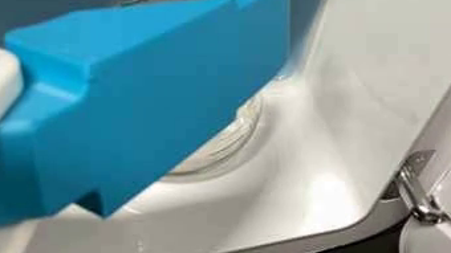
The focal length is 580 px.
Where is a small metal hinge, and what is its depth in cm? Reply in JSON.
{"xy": [423, 207], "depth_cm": 21.4}
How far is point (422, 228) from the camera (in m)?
0.225
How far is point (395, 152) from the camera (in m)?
0.213
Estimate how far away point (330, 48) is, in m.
0.252
